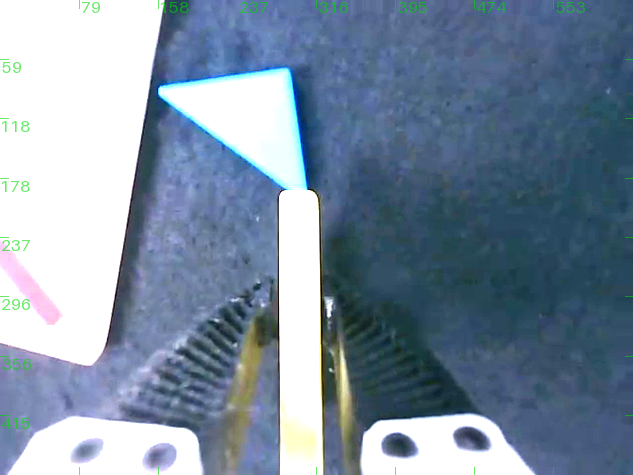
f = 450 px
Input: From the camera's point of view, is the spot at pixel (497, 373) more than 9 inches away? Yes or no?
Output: no
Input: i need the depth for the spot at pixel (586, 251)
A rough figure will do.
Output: 5 inches
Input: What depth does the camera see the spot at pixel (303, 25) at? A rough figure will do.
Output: 5 inches
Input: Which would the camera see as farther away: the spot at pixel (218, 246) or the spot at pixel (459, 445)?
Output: the spot at pixel (218, 246)
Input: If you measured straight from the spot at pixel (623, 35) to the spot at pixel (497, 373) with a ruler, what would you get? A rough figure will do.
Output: 4 inches
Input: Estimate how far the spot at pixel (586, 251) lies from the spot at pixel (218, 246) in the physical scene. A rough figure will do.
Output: 4 inches
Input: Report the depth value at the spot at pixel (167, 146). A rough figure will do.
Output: 5 inches
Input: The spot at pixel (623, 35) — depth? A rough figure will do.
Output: 5 inches
